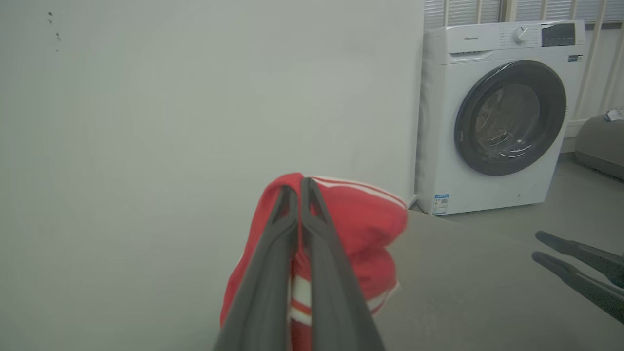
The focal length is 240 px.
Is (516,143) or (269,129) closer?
(269,129)

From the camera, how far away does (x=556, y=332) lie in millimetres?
335

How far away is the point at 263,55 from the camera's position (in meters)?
0.497

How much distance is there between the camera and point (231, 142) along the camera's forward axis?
0.480 meters

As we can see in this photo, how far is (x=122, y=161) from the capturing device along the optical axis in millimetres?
363

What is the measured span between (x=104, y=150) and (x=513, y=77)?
1268 mm

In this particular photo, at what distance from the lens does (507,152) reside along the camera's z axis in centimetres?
101.6

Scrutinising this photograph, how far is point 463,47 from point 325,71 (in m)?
0.558

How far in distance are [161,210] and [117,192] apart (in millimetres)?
72

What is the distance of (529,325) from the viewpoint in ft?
1.148

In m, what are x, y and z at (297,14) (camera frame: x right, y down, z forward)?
(-0.032, -0.351, 0.534)

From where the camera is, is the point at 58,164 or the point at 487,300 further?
the point at 487,300

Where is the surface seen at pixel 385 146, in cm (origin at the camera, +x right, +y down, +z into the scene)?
(27.3, -8.2, 88.3)

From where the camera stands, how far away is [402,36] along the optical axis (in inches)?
33.22

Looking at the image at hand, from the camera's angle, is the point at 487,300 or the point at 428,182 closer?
the point at 487,300

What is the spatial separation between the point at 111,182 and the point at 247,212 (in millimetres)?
253

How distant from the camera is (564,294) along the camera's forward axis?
1.304ft

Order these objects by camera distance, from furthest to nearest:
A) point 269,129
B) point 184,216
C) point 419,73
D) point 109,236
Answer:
point 419,73 → point 269,129 → point 184,216 → point 109,236

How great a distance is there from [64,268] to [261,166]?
0.359m

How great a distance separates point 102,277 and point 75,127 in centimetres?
23.8

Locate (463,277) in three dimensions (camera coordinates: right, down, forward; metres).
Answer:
(0.292, 0.208, 0.448)

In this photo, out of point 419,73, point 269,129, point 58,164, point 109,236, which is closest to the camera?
point 58,164

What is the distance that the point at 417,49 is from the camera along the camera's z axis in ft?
3.026
